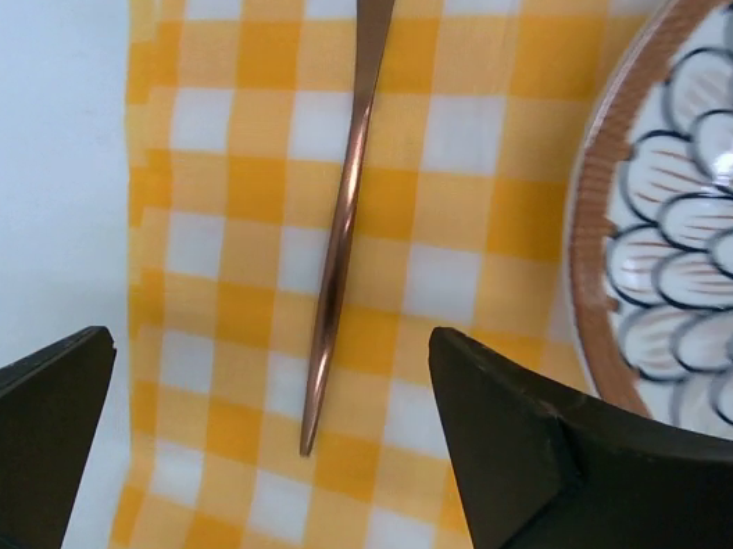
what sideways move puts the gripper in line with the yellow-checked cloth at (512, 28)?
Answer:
75 mm to the right.
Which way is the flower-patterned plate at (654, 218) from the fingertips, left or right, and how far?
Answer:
108 mm to the right.
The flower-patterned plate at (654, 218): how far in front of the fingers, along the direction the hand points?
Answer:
29 mm.
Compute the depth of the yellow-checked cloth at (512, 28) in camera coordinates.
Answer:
174 mm.
